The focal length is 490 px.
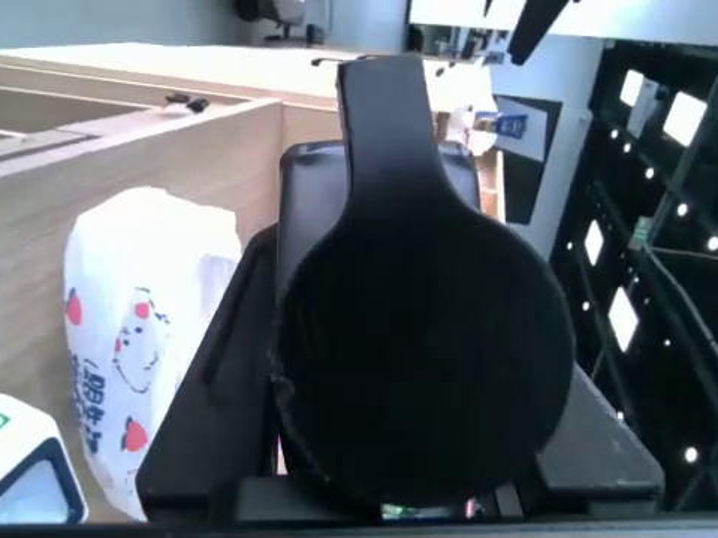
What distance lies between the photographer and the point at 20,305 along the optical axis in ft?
1.108

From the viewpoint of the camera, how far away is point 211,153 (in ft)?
1.833

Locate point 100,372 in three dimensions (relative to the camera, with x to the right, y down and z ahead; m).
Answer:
(-0.215, 0.087, 0.392)

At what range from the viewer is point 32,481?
311 millimetres

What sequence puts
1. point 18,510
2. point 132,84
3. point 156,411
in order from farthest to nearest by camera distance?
point 132,84 > point 156,411 > point 18,510

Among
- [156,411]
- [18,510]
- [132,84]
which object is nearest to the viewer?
[18,510]

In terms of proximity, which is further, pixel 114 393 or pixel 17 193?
pixel 114 393

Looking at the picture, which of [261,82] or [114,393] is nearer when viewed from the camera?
[114,393]

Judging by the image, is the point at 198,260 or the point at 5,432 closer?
the point at 5,432

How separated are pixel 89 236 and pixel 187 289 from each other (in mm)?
87

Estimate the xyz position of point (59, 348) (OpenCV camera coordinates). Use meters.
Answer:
(-0.250, 0.067, 0.388)

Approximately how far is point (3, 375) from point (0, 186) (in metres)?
0.141

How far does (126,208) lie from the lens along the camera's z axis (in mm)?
380

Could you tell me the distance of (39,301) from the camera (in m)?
0.354

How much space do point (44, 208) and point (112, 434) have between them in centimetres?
20.2

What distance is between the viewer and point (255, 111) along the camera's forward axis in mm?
653

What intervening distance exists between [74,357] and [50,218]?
124mm

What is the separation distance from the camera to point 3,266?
31.6 centimetres

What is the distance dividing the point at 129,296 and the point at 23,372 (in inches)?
3.88

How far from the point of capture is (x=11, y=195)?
310 mm

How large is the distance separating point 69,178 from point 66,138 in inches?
5.75

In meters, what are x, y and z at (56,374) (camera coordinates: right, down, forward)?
(-0.255, 0.089, 0.391)

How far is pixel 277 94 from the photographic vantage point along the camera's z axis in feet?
2.520
